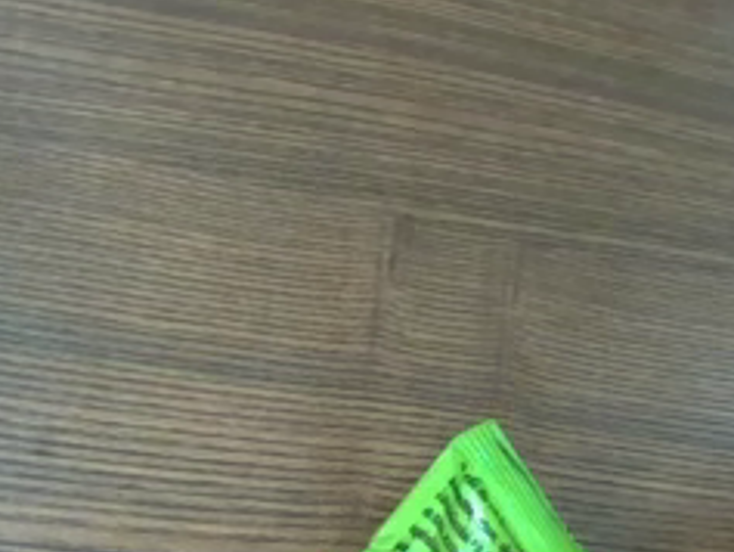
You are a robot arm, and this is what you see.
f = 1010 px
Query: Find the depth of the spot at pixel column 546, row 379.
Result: ~27.3 centimetres
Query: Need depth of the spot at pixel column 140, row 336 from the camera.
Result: ~24.8 centimetres
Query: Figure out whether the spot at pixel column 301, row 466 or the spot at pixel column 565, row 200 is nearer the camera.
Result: The spot at pixel column 301, row 466
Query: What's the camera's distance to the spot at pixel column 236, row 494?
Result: ~24.5 centimetres
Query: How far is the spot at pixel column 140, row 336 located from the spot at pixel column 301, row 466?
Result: ~5.1 centimetres
